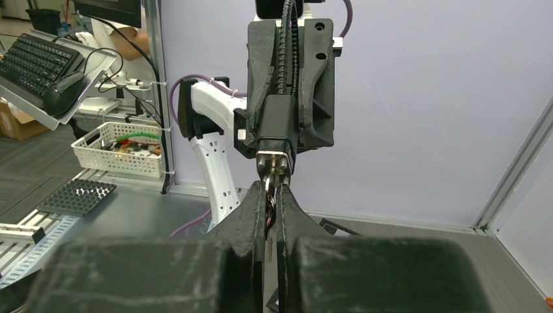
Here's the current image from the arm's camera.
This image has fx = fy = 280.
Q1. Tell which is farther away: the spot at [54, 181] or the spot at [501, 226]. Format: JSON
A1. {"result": "spot at [54, 181]"}

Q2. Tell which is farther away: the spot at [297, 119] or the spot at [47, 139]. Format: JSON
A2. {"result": "spot at [47, 139]"}

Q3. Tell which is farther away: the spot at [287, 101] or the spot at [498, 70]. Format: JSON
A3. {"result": "spot at [498, 70]"}

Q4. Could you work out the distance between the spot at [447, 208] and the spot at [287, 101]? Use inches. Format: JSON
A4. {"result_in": 37.6}

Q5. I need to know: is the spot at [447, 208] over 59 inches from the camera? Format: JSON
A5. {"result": false}

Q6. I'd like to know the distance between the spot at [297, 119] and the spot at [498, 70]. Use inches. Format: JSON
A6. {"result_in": 30.7}

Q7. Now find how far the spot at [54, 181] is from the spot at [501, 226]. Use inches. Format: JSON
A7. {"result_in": 101.6}

